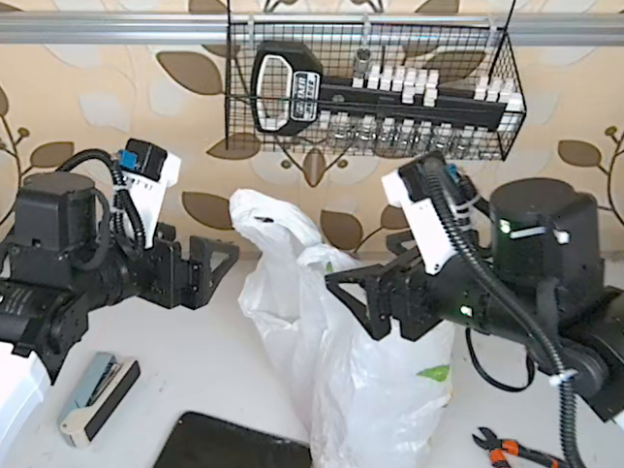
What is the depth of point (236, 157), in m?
1.124
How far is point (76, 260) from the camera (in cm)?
60.8
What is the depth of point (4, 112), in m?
1.056
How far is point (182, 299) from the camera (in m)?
0.679
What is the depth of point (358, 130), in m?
0.897
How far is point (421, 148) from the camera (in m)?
0.908
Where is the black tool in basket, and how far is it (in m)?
(289, 94), 0.863 m
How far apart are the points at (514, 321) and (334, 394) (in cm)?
37.4
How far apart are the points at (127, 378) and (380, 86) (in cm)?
53.0
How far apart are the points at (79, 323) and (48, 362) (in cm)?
4.6
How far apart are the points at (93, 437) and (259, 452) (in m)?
0.235
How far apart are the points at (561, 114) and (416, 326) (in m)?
0.632
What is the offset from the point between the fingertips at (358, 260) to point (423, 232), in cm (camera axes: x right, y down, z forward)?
4.8, -1.8, -6.5
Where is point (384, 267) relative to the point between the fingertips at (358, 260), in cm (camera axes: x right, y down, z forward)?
0.9, 1.6, -9.9
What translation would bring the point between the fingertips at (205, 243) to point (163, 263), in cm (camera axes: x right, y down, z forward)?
-3.0, 2.9, -9.8
